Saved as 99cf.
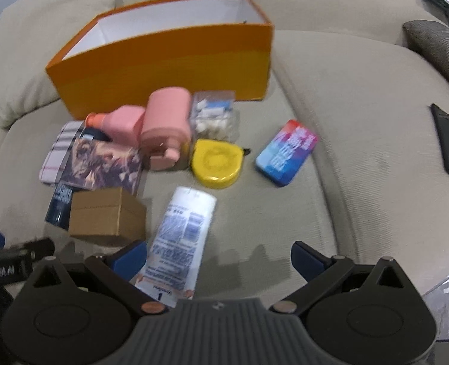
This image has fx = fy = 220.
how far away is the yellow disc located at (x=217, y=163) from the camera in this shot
9.0 in, roughly.
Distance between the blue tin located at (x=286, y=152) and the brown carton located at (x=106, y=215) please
I get 7.6 in.
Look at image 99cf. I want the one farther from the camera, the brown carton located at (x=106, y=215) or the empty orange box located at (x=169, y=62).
The empty orange box.
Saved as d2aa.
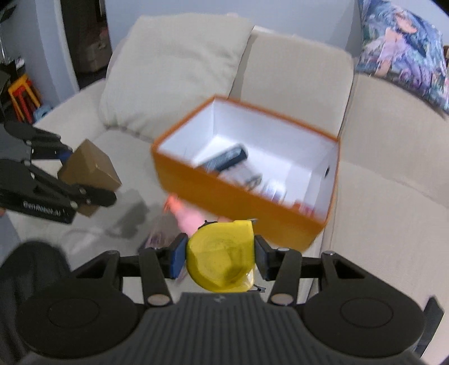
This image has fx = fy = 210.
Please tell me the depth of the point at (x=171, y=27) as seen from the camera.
About 18.4 in from the camera.
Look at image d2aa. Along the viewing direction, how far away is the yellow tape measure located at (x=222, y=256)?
Its depth is about 4.7 in.
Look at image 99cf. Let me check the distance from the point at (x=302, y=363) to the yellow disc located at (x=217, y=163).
approx 8.0 in
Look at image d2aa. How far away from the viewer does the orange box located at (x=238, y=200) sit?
About 11.9 in from the camera.
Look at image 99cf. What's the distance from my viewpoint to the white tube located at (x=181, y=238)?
Roughly 7.5 in from the viewpoint.
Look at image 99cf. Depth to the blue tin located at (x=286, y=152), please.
About 9.5 in.
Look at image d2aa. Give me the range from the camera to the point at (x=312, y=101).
The point at (x=312, y=101) sits about 20.3 in away.
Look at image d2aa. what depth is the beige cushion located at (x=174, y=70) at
It's about 18.5 in away.
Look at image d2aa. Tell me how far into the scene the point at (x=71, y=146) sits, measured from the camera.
Depth: 21.0 in.
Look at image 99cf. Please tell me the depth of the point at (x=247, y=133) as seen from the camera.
Its depth is about 10.6 in.
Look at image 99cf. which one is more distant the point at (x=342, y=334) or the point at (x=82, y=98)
The point at (x=82, y=98) is the more distant one.
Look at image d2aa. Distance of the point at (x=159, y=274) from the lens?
It's roughly 2.8 in from the lens.
